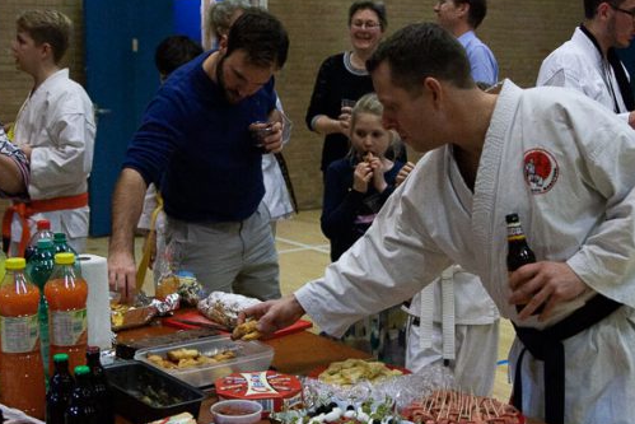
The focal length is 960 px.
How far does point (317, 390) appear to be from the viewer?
2.21 meters

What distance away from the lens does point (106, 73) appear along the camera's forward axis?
9.15 metres

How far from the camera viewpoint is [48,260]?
2357 mm

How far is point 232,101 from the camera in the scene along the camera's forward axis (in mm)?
3441

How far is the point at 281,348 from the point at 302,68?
795 cm

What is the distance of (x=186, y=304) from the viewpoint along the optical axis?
10.3 ft

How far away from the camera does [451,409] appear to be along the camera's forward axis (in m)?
2.10

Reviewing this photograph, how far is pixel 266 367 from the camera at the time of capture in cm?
254

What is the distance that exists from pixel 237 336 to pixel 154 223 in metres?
1.96

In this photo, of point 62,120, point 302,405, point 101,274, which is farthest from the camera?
point 62,120

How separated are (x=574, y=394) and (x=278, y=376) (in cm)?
71

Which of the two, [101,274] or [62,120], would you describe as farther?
[62,120]

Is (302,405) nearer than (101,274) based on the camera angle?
Yes

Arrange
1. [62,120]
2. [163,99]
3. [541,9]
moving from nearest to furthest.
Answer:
[163,99], [62,120], [541,9]

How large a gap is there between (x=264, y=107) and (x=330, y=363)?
51.5 inches

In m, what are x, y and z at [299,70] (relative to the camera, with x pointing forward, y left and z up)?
(10.50, 0.18, 1.51)

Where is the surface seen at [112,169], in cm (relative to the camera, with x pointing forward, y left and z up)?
(933, 194, 39)

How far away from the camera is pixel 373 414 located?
78.2 inches

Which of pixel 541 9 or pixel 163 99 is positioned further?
pixel 541 9

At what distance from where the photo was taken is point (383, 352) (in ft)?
11.5

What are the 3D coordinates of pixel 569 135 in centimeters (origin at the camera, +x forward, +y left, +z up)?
(213, -56, 17)

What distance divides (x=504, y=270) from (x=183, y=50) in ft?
13.8

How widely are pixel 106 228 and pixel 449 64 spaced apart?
25.4ft
